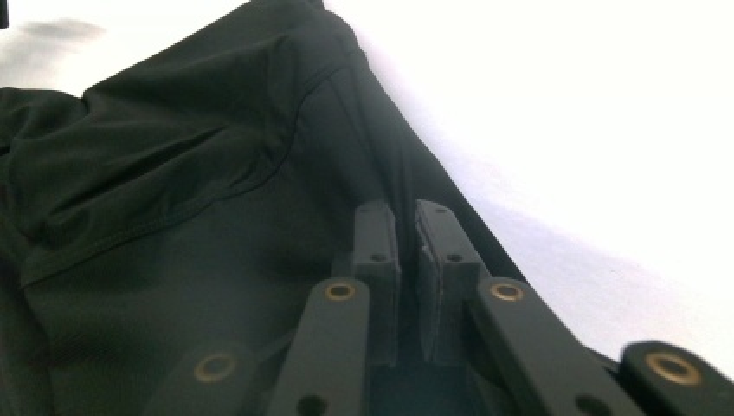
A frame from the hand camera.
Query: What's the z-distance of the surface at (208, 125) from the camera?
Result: Approximately 19.9 cm.
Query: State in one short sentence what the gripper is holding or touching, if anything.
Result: The gripper's jaws are at the dark fabric, but it isn't clear whether they are gripping it.
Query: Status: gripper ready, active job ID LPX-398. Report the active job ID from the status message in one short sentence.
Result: The active job ID is LPX-398.
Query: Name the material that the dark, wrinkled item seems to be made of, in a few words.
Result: Thin woven fabric
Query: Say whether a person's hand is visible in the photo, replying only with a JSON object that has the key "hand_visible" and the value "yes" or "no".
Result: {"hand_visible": "no"}
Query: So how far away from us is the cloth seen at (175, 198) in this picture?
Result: Approximately 18.0 cm.
